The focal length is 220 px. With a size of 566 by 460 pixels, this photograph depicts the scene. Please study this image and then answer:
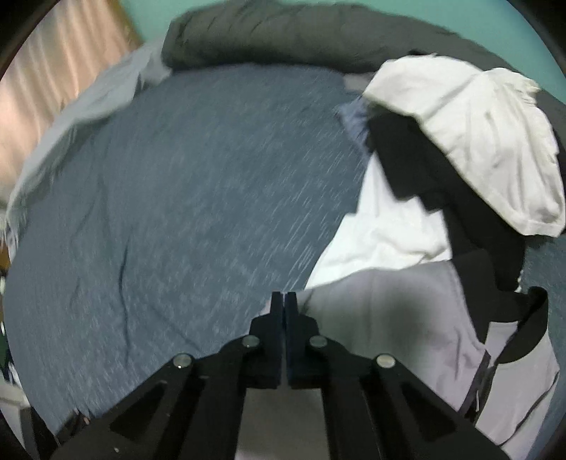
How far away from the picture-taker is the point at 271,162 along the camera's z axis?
271mm

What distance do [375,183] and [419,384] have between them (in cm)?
21.4

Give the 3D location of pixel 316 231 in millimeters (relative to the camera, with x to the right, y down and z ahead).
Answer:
(36, -9, 221)

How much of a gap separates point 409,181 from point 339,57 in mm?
361

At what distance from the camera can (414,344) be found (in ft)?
0.358

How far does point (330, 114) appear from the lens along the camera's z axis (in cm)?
30.3

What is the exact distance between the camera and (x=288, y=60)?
0.392 metres

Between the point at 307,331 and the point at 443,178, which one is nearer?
the point at 307,331

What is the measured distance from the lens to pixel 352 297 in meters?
0.141

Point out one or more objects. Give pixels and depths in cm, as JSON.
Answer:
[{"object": "grey garment", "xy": [389, 318], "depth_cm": 12.4}]

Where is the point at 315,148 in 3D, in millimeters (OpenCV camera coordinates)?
(46, -124, 273)

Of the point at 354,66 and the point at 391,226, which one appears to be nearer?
the point at 391,226

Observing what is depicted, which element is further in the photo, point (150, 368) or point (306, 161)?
point (306, 161)

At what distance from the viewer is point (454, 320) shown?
0.104m

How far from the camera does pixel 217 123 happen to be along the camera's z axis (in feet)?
1.096

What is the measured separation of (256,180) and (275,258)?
10.5 cm

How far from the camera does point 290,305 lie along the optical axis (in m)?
0.107

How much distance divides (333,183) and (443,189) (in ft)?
0.420
